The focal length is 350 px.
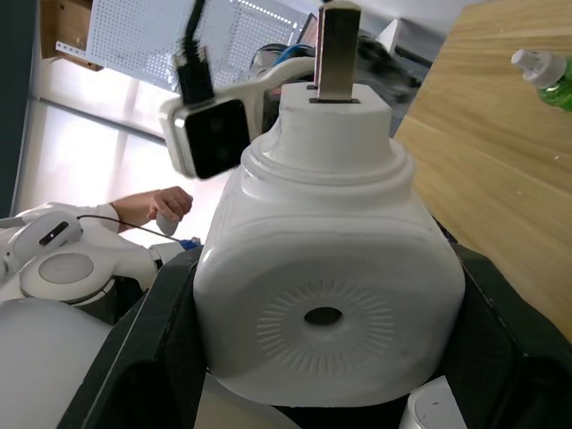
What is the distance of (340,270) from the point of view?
6.6 cm

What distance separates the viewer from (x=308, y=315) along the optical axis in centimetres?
7.7

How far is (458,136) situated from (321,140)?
52.0cm

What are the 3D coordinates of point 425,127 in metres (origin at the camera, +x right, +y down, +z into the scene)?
(0.242, -0.150, 0.604)

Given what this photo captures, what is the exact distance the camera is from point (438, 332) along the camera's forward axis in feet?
0.244

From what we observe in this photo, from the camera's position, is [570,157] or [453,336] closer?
[453,336]

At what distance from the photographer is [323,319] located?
0.253 ft

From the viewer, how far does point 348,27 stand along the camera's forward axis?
0.221ft

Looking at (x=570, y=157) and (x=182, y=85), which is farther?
(x=570, y=157)

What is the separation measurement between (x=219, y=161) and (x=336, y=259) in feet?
0.479

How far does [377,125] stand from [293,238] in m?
0.027

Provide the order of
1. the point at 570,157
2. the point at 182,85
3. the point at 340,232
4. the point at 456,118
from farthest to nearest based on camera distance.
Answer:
the point at 456,118, the point at 570,157, the point at 182,85, the point at 340,232

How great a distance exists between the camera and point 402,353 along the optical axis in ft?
0.256

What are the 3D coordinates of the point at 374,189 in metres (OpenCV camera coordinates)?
(0.017, -0.005, 0.068)

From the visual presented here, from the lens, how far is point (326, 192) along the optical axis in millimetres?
67

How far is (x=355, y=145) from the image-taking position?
6.7cm

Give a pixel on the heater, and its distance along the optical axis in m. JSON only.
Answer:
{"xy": [326, 287], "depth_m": 0.069}

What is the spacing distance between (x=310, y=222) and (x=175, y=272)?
3.4 cm
